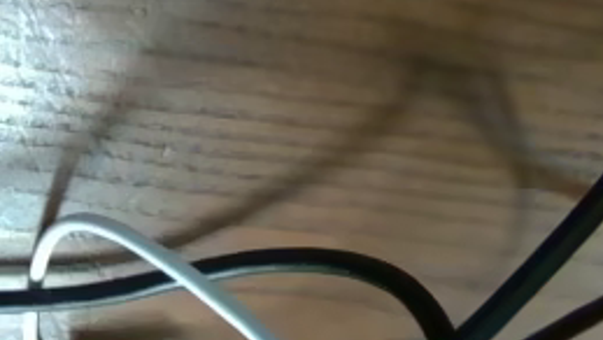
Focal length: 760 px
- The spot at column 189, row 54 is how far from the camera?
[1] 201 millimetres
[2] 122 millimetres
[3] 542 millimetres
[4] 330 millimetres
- [2] 122 millimetres
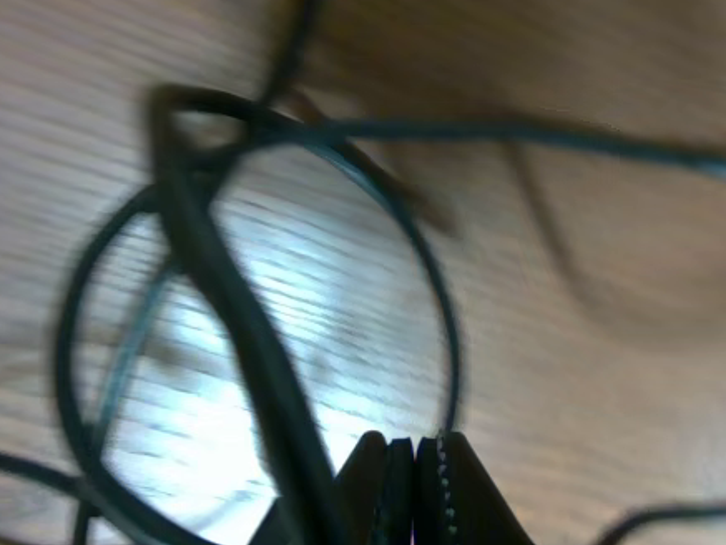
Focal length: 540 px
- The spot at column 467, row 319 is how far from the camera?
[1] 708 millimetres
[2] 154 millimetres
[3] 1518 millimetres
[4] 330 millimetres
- [2] 154 millimetres
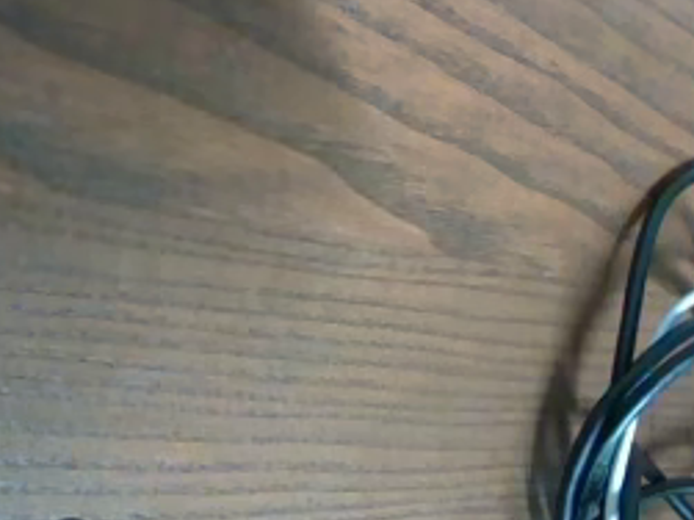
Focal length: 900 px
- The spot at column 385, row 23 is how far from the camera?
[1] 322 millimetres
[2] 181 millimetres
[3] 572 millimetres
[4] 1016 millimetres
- [2] 181 millimetres
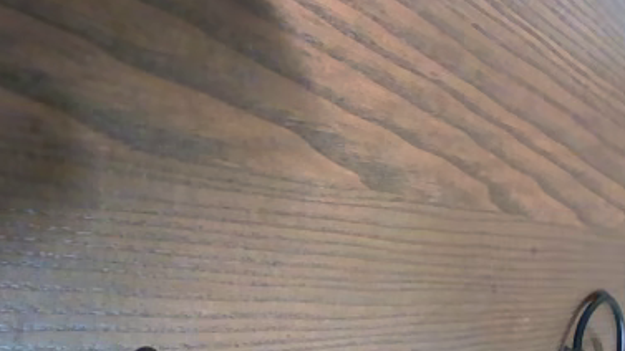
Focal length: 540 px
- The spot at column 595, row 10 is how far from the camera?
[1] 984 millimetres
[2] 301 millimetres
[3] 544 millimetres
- [2] 301 millimetres
